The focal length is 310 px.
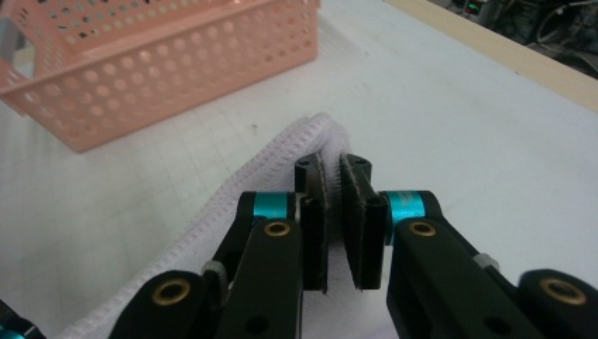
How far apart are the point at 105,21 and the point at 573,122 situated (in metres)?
0.519

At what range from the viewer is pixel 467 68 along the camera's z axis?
1.009 ft

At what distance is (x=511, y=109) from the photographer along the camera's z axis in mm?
268

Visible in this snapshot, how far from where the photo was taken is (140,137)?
29.4 cm

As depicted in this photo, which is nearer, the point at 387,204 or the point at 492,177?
the point at 387,204

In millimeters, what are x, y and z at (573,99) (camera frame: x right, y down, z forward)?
(248, -63, 275)

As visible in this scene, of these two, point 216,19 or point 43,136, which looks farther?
point 43,136

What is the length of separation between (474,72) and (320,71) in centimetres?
15.3

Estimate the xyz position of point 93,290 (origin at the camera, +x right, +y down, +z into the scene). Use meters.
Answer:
(-0.140, 0.083, 0.209)

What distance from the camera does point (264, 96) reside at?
311 mm

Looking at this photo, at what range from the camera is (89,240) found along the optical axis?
0.759ft

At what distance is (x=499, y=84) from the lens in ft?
0.948

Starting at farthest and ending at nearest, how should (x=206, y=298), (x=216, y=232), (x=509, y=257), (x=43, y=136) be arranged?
1. (x=43, y=136)
2. (x=509, y=257)
3. (x=216, y=232)
4. (x=206, y=298)

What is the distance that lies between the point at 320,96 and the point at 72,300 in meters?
0.256

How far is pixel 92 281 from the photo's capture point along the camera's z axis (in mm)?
212

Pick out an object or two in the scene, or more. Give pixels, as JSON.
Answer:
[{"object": "towel", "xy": [233, 198]}]

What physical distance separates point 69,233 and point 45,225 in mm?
26

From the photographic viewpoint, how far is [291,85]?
0.317 metres
